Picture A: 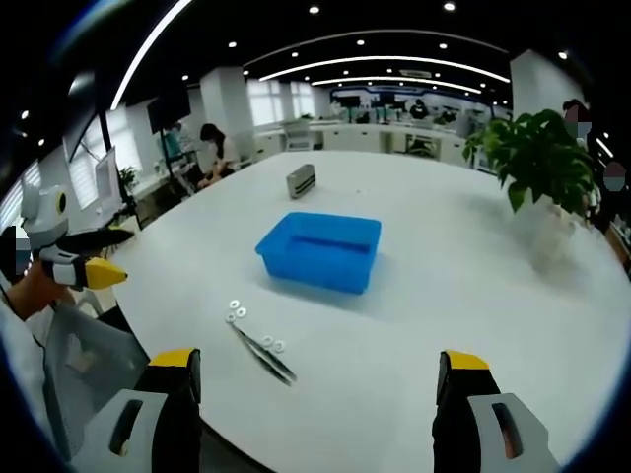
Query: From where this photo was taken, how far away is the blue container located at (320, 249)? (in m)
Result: 0.363
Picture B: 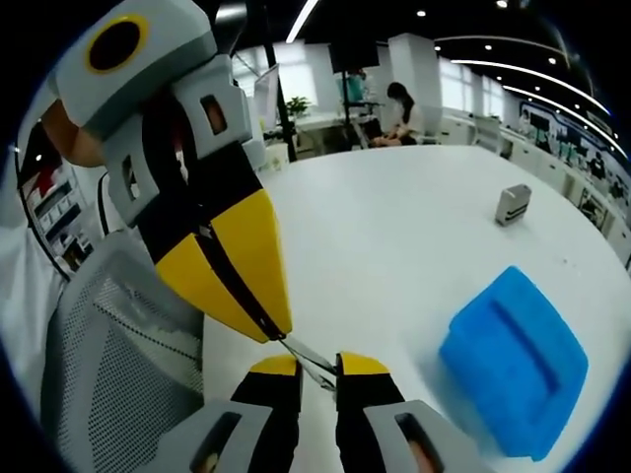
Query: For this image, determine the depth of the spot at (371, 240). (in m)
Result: 0.290
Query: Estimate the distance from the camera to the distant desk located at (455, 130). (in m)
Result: 2.058
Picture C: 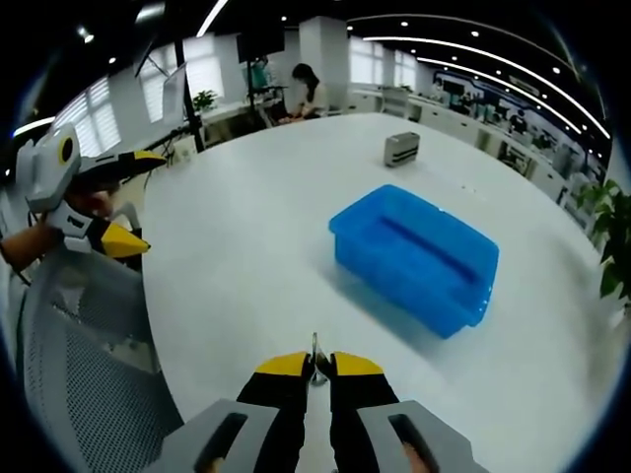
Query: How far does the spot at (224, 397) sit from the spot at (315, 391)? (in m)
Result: 0.080
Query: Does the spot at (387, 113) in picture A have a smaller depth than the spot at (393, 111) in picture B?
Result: no
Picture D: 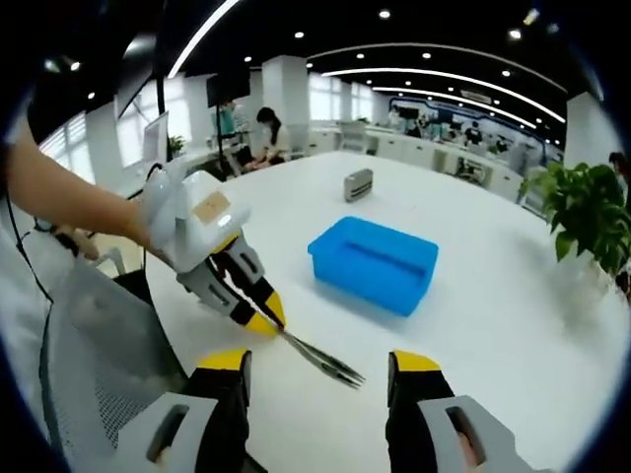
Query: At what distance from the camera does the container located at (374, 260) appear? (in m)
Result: 0.341
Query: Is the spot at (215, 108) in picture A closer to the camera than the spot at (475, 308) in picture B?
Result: no
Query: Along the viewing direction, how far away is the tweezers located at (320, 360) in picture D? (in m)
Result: 0.209
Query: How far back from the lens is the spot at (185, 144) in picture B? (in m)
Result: 0.060
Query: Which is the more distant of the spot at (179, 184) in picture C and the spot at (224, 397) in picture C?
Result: spot at (179, 184) in picture C
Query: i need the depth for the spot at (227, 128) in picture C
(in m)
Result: 2.181
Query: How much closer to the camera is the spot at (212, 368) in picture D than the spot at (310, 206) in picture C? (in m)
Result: 0.236
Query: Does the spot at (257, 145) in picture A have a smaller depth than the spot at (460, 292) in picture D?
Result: no
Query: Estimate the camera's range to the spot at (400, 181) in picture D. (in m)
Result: 0.694
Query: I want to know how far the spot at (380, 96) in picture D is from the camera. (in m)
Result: 4.673
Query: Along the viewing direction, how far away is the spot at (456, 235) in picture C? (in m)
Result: 0.211
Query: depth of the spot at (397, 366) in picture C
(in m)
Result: 0.155
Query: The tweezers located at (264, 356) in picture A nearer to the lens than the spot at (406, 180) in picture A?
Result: yes
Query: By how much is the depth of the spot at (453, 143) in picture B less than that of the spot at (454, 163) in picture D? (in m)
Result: 0.999
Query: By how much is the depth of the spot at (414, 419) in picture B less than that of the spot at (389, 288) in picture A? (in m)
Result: 0.238
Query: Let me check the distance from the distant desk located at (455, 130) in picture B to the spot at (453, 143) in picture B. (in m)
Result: 0.208
